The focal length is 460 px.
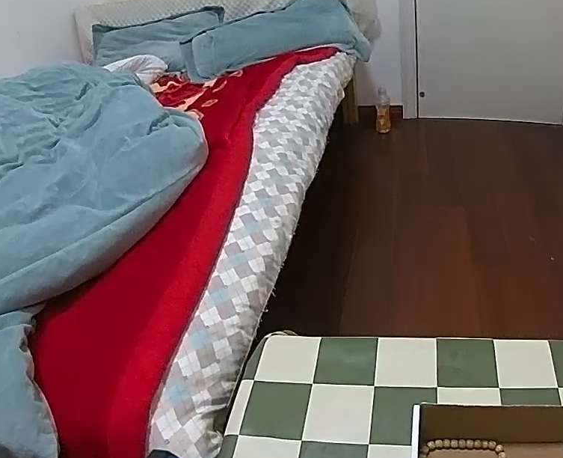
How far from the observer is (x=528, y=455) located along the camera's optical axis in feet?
1.29

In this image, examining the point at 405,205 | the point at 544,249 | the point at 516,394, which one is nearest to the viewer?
the point at 516,394

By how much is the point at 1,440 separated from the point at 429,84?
2.30m

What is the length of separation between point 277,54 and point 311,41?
0.505 ft

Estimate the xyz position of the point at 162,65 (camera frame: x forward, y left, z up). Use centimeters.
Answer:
(197.0, 56.0, 75.6)

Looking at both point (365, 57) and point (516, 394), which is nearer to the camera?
point (516, 394)

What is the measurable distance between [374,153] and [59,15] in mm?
1998

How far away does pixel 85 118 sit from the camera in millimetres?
972

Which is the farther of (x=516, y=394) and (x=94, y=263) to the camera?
(x=94, y=263)

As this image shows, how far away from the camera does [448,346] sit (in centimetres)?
54.7

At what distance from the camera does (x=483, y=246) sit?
1393mm

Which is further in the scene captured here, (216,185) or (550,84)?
(550,84)

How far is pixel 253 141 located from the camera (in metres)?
1.10

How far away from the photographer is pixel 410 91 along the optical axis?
226.3 cm

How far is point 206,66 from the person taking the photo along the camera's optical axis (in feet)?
6.07

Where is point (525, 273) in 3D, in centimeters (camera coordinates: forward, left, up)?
(125.5, -74.0, -11.7)

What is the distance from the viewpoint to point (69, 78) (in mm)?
1279

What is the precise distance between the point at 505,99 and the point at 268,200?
180.5cm

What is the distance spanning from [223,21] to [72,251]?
1.77 meters

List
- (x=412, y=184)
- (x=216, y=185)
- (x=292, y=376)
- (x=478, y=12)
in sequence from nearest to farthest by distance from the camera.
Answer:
(x=292, y=376) < (x=216, y=185) < (x=412, y=184) < (x=478, y=12)

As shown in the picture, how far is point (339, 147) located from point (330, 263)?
87.7cm

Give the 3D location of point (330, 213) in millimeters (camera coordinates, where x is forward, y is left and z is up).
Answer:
(1691, -177, 57)

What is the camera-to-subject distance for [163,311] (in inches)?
25.10
